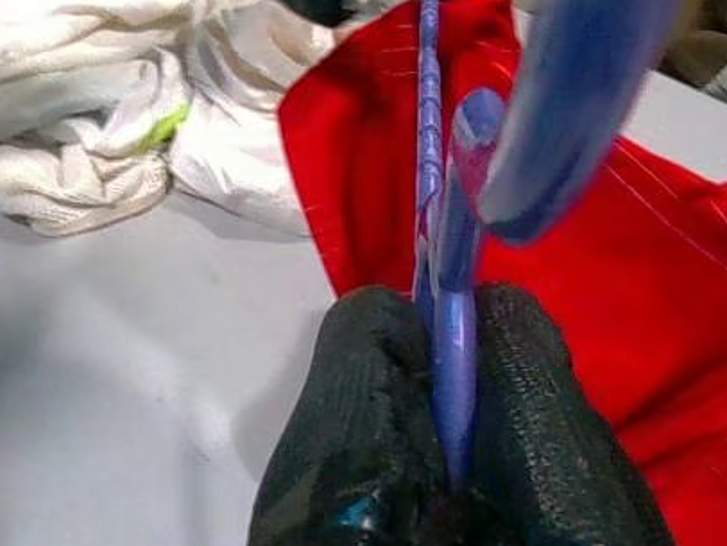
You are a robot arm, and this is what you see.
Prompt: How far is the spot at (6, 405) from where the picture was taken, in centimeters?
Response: Roughly 26.9cm.

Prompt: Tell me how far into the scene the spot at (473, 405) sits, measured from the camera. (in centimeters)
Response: About 7.1cm from the camera.

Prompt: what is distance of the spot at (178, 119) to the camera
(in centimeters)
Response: Approximately 40.4cm.

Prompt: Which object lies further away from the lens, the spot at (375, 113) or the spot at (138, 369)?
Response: The spot at (138, 369) sits farther back.

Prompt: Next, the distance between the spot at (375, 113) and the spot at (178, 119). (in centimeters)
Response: The distance is about 20.4cm.

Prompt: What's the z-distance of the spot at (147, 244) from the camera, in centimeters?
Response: Somewhere near 36.0cm.

